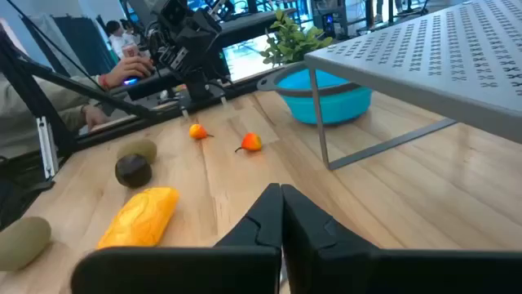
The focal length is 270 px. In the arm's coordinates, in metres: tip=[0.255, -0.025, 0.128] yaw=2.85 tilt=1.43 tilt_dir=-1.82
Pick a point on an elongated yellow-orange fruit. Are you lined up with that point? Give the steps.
Elongated yellow-orange fruit: pixel (140, 221)
Spot straight below the gripper: below the picture
Offset right in the picture ≈ -0.171 m
Offset up in the picture ≈ 0.127 m
Picture right, in the arm's axes = (cos(yaw), sin(yaw)) = (cos(2.85), sin(2.85)) = (-0.958, 0.287)
Picture up, in the arm's axes = (-sin(yaw), cos(yaw)) = (-0.287, -0.958)
Move = offset right × picture right + offset up × picture up = -0.171 × (-0.958, 0.287) + 0.127 × (-0.287, -0.958) = (0.127, -0.171) m
Goal = tip + move = (0.255, -0.025) + (0.127, -0.171) = (0.382, -0.196) m
Distance to move = √(0.127² + (-0.171)²) = 0.213 m
Lined up (within 0.02 m)? 0.213 ≥ 0.02, so no
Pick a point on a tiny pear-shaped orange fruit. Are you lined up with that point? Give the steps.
Tiny pear-shaped orange fruit: pixel (253, 145)
Spot straight below the gripper: below the picture
Offset right in the picture ≈ -0.056 m
Offset up in the picture ≈ 0.301 m
Picture right, in the arm's axes = (cos(yaw), sin(yaw)) = (cos(2.85), sin(2.85)) = (-0.958, 0.287)
Picture up, in the arm's axes = (-sin(yaw), cos(yaw)) = (-0.287, -0.958)
Move = offset right × picture right + offset up × picture up = -0.056 × (-0.958, 0.287) + 0.301 × (-0.287, -0.958) = (-0.033, -0.304) m
Goal = tip + move = (0.255, -0.025) + (-0.033, -0.304) = (0.222, -0.329) m
Distance to move = √((-0.033)² + (-0.304)²) = 0.306 m
Lined up (within 0.02 m)? 0.306 ≥ 0.02, so no
